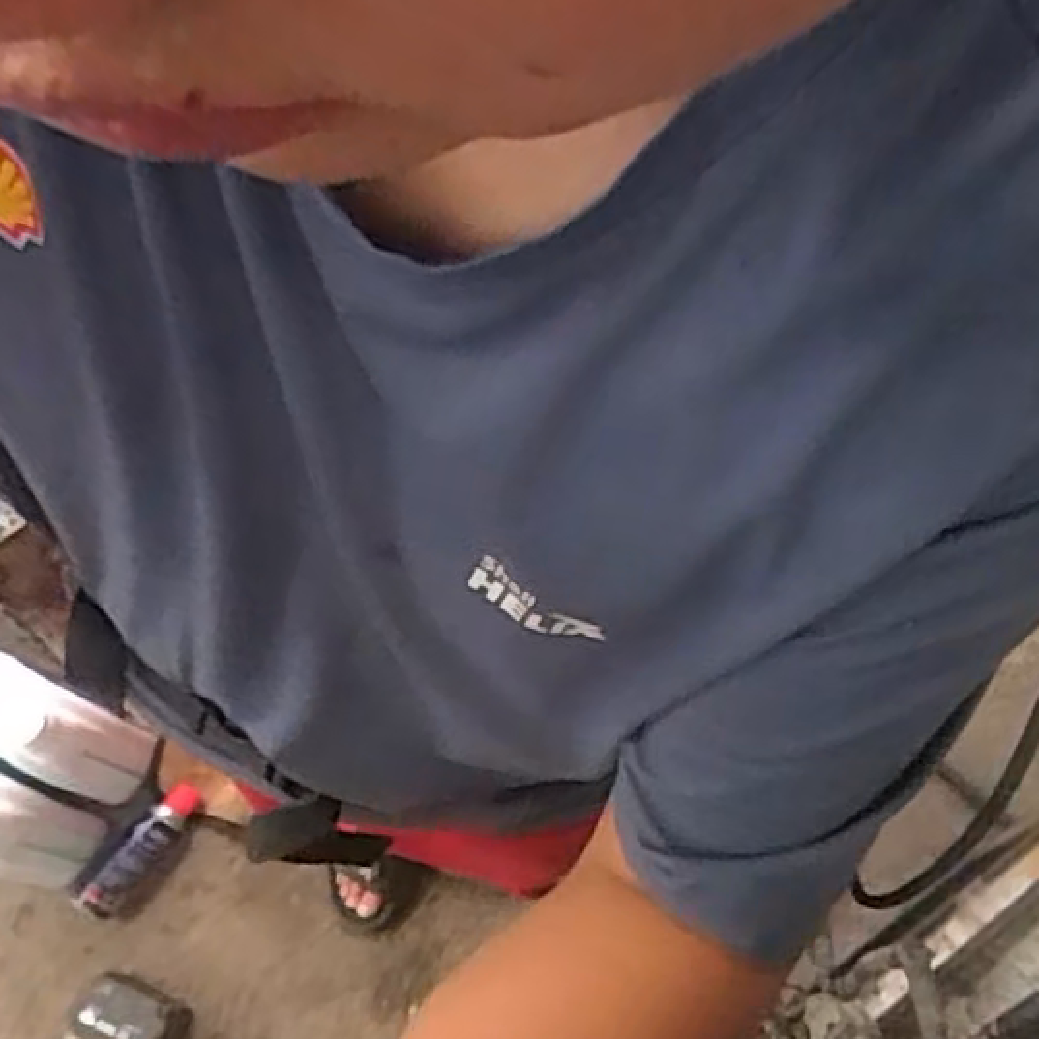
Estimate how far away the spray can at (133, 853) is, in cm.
147.1
